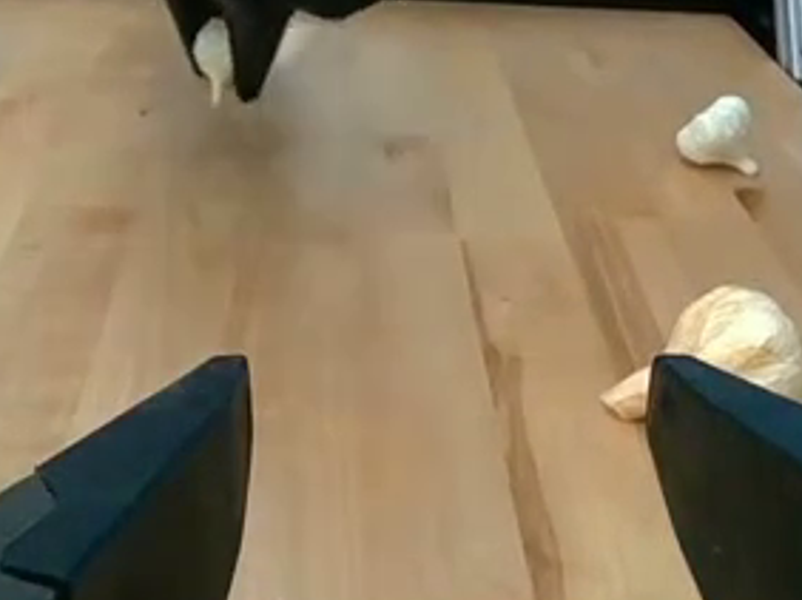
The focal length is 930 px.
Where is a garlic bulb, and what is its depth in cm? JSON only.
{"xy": [712, 140], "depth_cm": 46.2}
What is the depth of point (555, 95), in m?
0.531
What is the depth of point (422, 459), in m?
0.295
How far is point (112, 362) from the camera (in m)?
0.323
